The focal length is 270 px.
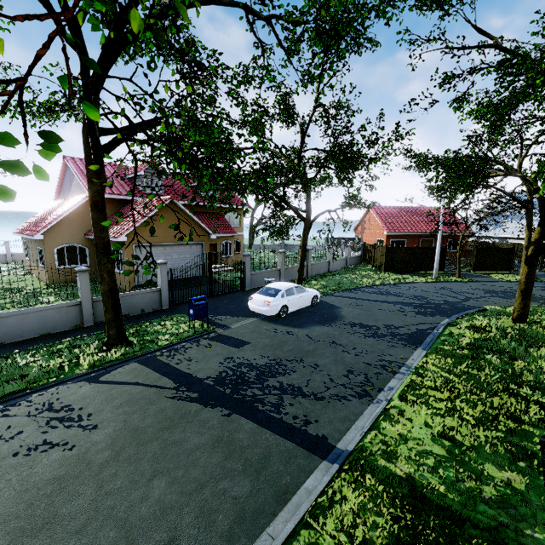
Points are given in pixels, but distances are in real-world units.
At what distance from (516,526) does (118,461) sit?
6.50 metres

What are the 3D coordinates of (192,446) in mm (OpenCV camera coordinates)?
(-1609, 3482, 5449)

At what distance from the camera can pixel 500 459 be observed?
500 centimetres

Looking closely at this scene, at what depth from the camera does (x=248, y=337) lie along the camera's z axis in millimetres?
10836

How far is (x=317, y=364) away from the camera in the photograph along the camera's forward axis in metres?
8.75

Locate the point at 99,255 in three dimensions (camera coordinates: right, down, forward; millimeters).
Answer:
(-5783, -554, 9094)

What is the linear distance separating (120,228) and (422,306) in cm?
1855

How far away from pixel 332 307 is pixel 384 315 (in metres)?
2.66

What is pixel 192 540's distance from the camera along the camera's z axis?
3830 mm

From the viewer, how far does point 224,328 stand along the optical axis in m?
11.9

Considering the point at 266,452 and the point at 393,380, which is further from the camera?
the point at 393,380

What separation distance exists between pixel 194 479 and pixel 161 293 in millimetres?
10334

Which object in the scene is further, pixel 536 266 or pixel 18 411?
pixel 536 266

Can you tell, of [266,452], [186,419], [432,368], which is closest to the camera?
[266,452]

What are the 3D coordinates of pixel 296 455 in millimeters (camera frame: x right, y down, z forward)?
(471, 3545, 5289)

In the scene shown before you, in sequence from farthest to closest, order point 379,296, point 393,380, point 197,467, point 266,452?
point 379,296, point 393,380, point 266,452, point 197,467

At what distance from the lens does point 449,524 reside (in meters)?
3.89

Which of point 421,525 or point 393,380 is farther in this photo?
point 393,380

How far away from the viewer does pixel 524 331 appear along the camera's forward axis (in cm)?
1120

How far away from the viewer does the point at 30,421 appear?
6.11 metres

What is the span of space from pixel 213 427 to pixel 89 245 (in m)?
19.5

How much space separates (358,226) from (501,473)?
38130mm

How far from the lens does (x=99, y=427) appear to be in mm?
5941
